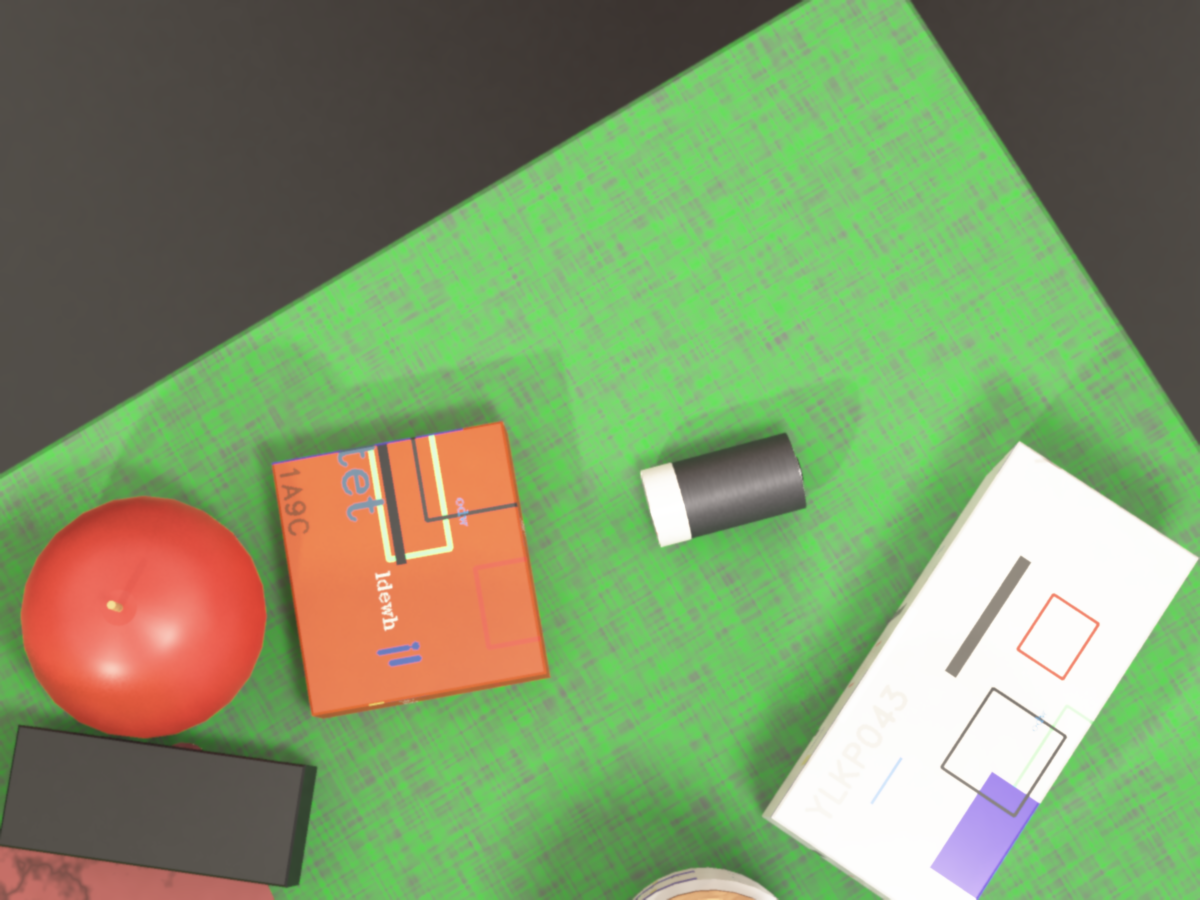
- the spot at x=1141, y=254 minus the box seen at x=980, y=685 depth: 95.0 centimeters.
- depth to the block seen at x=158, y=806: 76.0 centimeters.
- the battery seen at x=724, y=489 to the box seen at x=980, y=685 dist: 11.2 centimeters.
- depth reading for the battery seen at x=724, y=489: 77.2 centimeters.
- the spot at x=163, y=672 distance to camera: 73.0 centimeters.
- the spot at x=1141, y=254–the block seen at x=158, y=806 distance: 106.6 centimeters.
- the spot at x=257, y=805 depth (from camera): 75.9 centimeters.
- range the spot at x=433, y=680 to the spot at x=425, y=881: 7.0 centimeters.
